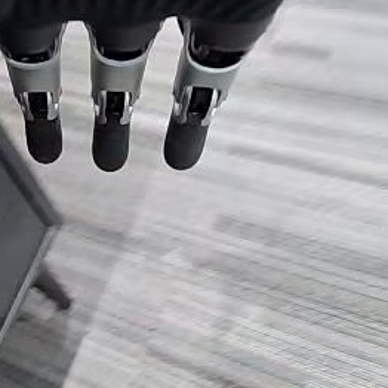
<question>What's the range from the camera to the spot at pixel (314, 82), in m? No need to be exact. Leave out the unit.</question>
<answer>0.82</answer>
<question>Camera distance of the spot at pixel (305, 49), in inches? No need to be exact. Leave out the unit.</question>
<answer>33</answer>
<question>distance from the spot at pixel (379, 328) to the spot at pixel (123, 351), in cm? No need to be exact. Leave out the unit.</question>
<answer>31</answer>
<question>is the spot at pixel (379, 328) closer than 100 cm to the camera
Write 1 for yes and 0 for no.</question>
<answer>1</answer>
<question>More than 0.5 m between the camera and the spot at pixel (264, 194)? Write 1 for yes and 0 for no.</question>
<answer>1</answer>
